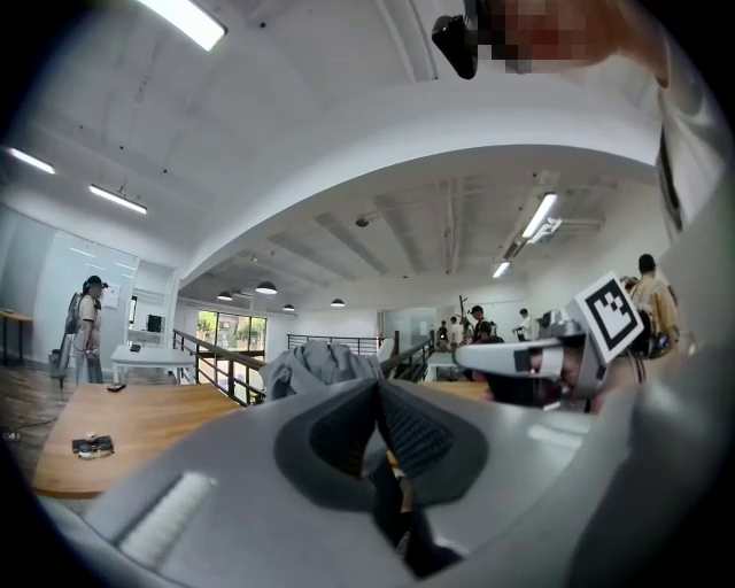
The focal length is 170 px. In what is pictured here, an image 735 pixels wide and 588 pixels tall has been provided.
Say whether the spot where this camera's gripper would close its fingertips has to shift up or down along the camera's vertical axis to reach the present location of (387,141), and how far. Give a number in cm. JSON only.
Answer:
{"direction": "up", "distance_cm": 110.9}

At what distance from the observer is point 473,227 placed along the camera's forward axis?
353.9 centimetres

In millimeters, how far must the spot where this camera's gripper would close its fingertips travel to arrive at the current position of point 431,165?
1131

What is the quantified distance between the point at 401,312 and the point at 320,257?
12.155ft

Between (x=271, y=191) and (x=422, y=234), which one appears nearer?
(x=271, y=191)

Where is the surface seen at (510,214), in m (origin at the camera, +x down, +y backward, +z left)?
(-1.638, -2.815, -2.845)

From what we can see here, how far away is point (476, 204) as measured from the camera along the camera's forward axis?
2809 millimetres

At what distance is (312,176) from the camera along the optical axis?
1.207 meters

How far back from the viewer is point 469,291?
5855 millimetres

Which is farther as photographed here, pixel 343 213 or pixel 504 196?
pixel 343 213

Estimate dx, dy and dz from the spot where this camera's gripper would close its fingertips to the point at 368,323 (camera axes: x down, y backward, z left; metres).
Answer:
(1.130, -6.689, 0.165)

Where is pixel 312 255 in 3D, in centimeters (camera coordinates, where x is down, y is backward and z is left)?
(-120.8, -524.5, 186.9)

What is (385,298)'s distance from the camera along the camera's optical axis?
22.143 ft

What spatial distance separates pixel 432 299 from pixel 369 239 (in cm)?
330.2

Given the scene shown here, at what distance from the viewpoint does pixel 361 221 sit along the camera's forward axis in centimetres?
253.2

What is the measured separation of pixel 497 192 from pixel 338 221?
3.267 meters

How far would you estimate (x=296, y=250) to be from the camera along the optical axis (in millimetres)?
4698

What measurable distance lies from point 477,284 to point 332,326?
5.956 m

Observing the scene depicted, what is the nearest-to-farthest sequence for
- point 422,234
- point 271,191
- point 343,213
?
point 271,191, point 343,213, point 422,234

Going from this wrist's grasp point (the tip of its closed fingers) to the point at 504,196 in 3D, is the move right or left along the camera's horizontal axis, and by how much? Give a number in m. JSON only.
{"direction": "right", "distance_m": 2.377}

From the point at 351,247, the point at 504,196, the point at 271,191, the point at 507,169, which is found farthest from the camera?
the point at 351,247

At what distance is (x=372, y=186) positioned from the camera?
1028 mm

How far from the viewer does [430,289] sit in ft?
20.751

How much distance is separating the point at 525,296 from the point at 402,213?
541.7 centimetres

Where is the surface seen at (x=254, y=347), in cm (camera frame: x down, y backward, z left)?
(245.0, -679.6, 534.1)

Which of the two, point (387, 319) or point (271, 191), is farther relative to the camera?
point (387, 319)

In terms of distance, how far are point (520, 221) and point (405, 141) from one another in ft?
11.043
